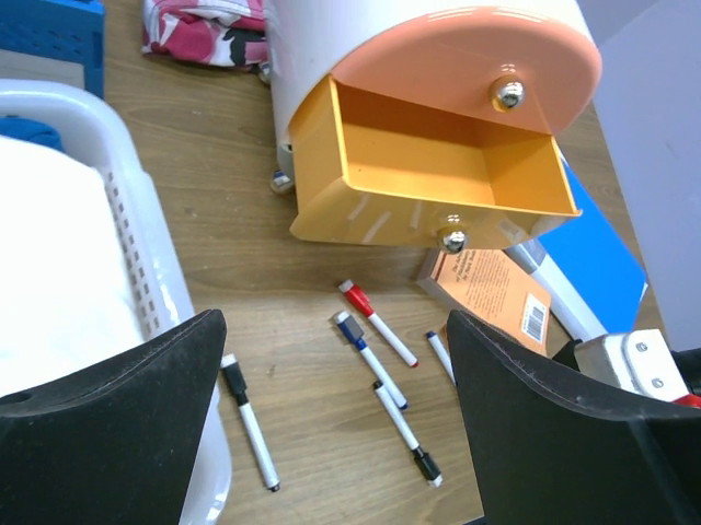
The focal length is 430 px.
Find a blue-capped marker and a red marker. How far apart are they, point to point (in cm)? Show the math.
Blue-capped marker: at (348, 327), depth ≈ 39.9 cm
Red marker: at (352, 290), depth ≈ 41.2 cm
Difference across the image ≈ 3.4 cm
Depth difference = 41.2 − 39.9 = 1.3 cm
Distance = √(difference across the image² + depth difference²) = √(3.4² + 1.3²) = 3.6 cm
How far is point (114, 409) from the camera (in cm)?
8.3
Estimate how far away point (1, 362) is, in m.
0.190
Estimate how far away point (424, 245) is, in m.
0.348
